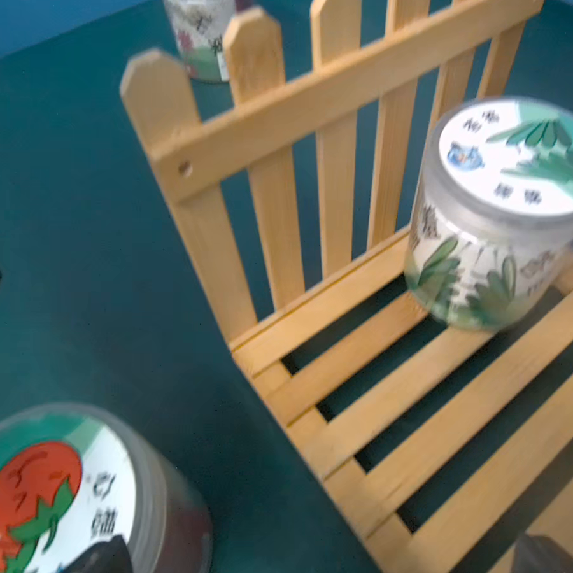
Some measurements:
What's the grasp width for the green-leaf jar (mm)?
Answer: Probably around 78 mm.
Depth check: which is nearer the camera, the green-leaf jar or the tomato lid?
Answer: The tomato lid is closer.
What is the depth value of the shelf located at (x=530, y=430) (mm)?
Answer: Its depth is about 227 mm.
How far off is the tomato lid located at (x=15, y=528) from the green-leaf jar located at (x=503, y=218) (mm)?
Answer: It's about 214 mm.
